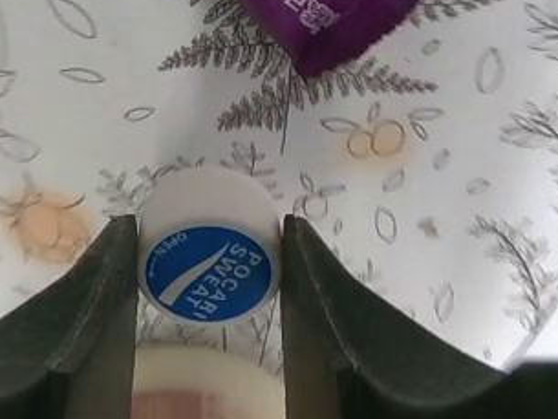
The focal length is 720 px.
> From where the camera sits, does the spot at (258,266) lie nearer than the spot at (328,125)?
yes
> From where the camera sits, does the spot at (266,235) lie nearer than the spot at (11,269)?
yes
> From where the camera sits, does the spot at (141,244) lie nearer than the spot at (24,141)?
yes
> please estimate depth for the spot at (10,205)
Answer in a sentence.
It's roughly 16.8 cm from the lens.
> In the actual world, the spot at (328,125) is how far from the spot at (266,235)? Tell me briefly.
4.2 cm
